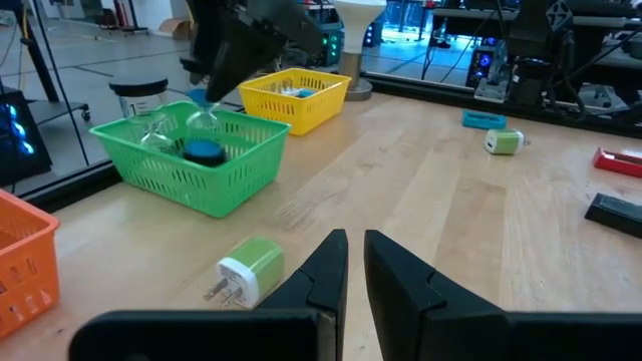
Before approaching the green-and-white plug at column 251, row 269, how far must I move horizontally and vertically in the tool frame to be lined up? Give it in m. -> Left by 0.053 metres / down by 0.057 metres
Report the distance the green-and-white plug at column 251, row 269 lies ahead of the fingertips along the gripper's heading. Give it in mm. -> 66 millimetres
